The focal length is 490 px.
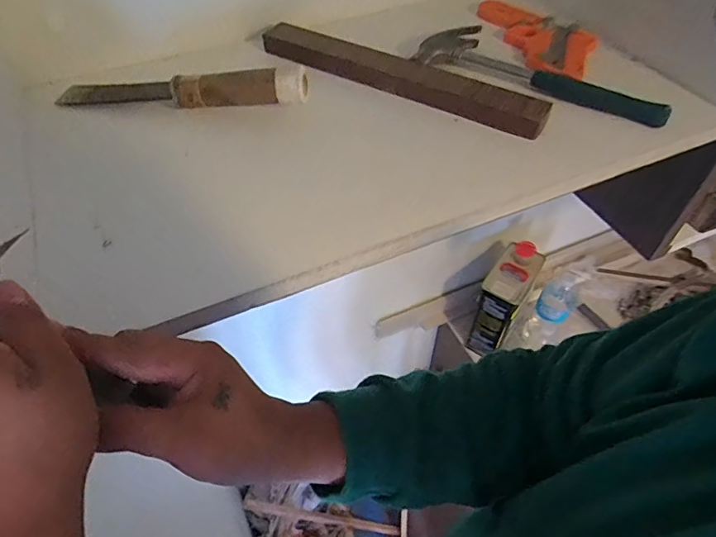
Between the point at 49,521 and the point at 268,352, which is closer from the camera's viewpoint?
the point at 49,521

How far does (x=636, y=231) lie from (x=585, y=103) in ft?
0.832

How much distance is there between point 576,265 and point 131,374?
4.066 ft

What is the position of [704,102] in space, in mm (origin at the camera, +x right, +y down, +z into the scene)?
(320, -153, 456)

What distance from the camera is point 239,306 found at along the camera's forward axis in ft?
1.143

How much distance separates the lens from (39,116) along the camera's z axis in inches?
18.23

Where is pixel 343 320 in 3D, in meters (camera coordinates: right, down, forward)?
(-0.035, 0.126, 1.186)

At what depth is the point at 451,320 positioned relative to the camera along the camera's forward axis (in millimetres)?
1250

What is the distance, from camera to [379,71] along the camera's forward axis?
49.1 centimetres

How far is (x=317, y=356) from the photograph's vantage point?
3.964 feet

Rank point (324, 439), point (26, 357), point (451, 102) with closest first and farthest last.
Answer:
point (26, 357) < point (324, 439) < point (451, 102)

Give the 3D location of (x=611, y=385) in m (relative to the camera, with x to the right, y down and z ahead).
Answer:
(0.144, 0.067, 0.281)

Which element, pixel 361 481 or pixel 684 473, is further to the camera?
pixel 361 481

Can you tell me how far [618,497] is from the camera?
22.0 centimetres

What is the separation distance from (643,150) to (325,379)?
3.095ft

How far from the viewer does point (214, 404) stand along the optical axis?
27.0cm

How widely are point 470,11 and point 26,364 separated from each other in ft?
1.967

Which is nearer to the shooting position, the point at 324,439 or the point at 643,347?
the point at 643,347

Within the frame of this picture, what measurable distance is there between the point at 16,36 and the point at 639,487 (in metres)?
0.600

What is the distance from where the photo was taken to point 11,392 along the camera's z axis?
207 millimetres

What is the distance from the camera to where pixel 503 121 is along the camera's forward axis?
1.463 feet

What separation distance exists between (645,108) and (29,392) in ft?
1.673

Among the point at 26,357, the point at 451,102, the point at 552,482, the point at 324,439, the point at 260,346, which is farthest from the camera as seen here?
the point at 260,346
